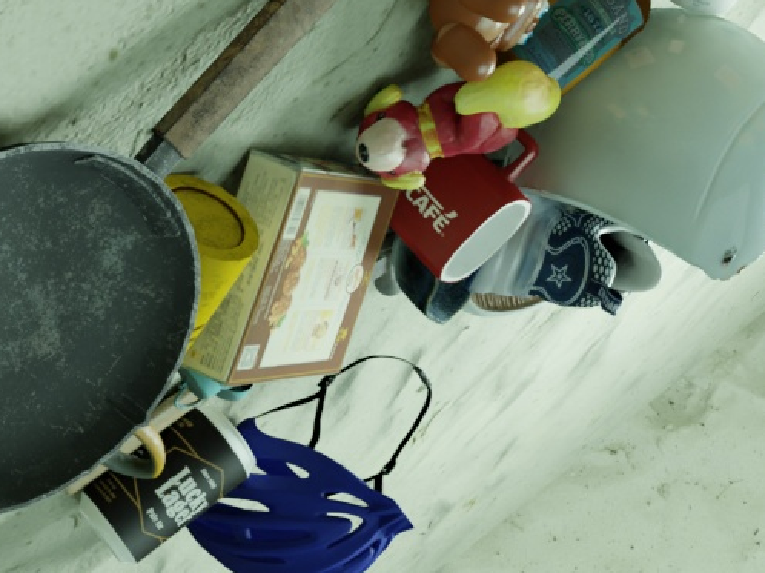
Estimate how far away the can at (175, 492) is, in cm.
111.5
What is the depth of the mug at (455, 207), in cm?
100.2
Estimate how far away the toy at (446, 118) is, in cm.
91.8
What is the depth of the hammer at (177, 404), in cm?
109.9
